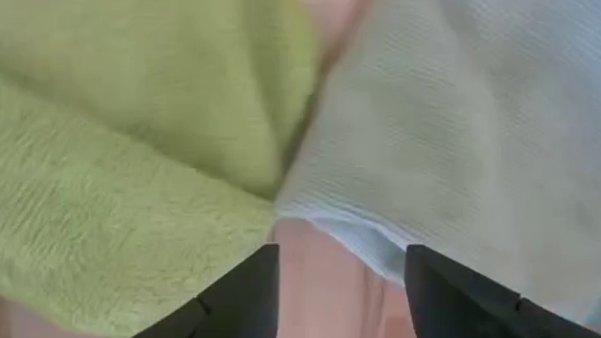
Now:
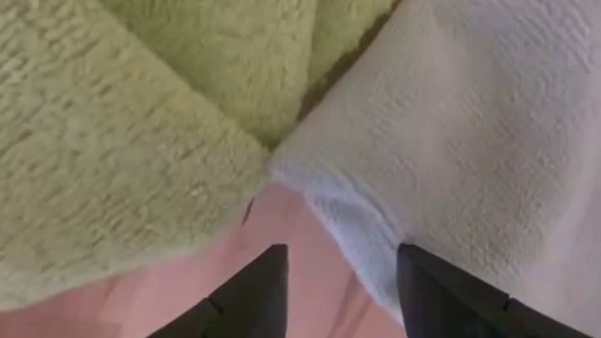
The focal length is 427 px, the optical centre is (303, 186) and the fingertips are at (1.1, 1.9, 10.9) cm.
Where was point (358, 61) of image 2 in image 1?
[309, 128]
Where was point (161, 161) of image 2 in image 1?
[205, 224]
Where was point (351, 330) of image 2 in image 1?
[379, 306]
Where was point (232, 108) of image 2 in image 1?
[236, 178]
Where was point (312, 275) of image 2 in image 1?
[333, 271]
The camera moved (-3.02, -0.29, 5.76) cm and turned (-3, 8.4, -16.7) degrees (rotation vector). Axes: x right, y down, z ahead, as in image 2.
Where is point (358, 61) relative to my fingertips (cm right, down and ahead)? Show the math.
Match in image 1: (309, 128)
Lens distortion: small
Corrected for the turn = (309, 128) rotated by (3, -8.4, 16.7) degrees = (267, 100)
Parallax in x = 267 - 358 = -91 px
Pixels from centre = 267 - 303 = -36 px
Depth = (focal length * move right - pixels from centre * move ahead) / parallax = (427 * (-3.02) - (-36) * 5.76) / (-91) = (-1289.54 - (-207.36)) / (-91) = -1082.18 / (-91) = 11.9 cm
Right of the camera = (x - centre x) * depth / focal length = (358 - 303) * 11.9 / 427 = 1.5 cm
Down from the camera = (y - centre y) * depth / focal length = (61 - 186) * 11.9 / 427 = -3.5 cm
Offset = (right, down, depth) - fingertips = (1.5, -3.5, 11.9) - (1.1, 1.9, 10.9) = (0.4, -5.4, 1.0) cm
If I closed now, would that point be between the fingertips? no
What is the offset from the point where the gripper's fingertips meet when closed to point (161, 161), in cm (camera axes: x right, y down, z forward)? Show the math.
Match in image 1: (205, 224)
Lens distortion: small
Corrected for the turn = (205, 224) rotated by (3, -8.4, 16.7) degrees = (133, 163)
Parallax in x = 133 - 161 = -28 px
Pixels from centre = 133 - 303 = -170 px
Depth = (focal length * move right - pixels from centre * move ahead) / parallax = (427 * (-3.02) - (-170) * 5.76) / (-28) = (-1289.54 - (-979.2)) / (-28) = -310.34 / (-28) = 11.1 cm
Right of the camera = (x - centre x) * depth / focal length = (161 - 303) * 11.1 / 427 = -3.7 cm
Down from the camera = (y - centre y) * depth / focal length = (161 - 186) * 11.1 / 427 = -0.6 cm
Offset = (right, down, depth) - fingertips = (-3.7, -0.6, 11.1) - (1.1, 1.9, 10.9) = (-4.8, -2.5, 0.2) cm
If I closed now, would that point be between the fingertips? no
